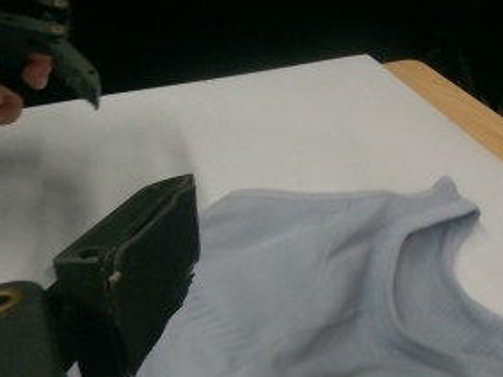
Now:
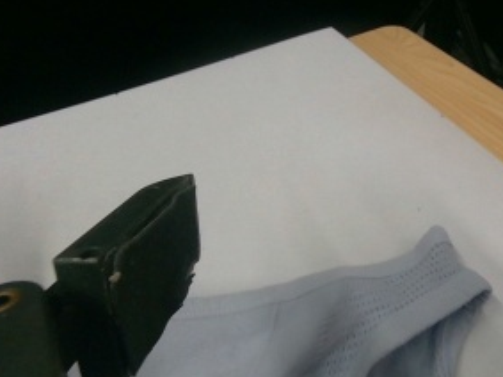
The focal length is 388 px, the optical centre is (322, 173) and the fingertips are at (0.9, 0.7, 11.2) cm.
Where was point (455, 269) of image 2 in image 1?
[456, 197]
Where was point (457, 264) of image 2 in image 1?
[457, 194]
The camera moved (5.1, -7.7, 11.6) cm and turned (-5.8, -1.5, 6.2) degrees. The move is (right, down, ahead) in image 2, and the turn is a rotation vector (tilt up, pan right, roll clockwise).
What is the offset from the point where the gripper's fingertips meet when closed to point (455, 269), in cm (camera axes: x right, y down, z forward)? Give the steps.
In image 1: (456, 197)
Lens distortion: small
Corrected for the turn = (456, 197) rotated by (5.8, 1.5, -6.2) degrees = (467, 142)
Disparity in y = 142 - 269 = -127 px
Pixels from centre = 142 - 173 = -31 px
Depth = (focal length * move down - pixels from centre * move ahead) / disparity = (388 * (-7.7) - (-31) * 11.6) / (-127) = (-2987.6 - (-359.6)) / (-127) = -2628 / (-127) = 20.7 cm
Right of the camera = (x - centre x) * depth / focal length = (455 - 322) * 20.7 / 388 = 7.1 cm
Down from the camera = (y - centre y) * depth / focal length = (269 - 173) * 20.7 / 388 = 5.1 cm
Offset = (right, down, depth) - fingertips = (7.1, 5.1, 20.7) - (0.9, 0.7, 11.2) = (6.2, 4.4, 9.5) cm
Is that point where the fingertips would close? no
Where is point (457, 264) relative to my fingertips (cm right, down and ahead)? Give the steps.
In image 1: (457, 194)
Lens distortion: small
Corrected for the turn = (457, 194) rotated by (5.8, 1.5, -6.2) degrees = (468, 139)
Disparity in y = 139 - 264 = -125 px
Pixels from centre = 139 - 173 = -34 px
Depth = (focal length * move down - pixels from centre * move ahead) / disparity = (388 * (-7.7) - (-34) * 11.6) / (-125) = (-2987.6 - (-394.4)) / (-125) = -2593.2 / (-125) = 20.7 cm
Right of the camera = (x - centre x) * depth / focal length = (457 - 322) * 20.7 / 388 = 7.2 cm
Down from the camera = (y - centre y) * depth / focal length = (264 - 173) * 20.7 / 388 = 4.9 cm
Offset = (right, down, depth) - fingertips = (7.2, 4.9, 20.7) - (0.9, 0.7, 11.2) = (6.3, 4.2, 9.5) cm
Is that point where the fingertips would close? no
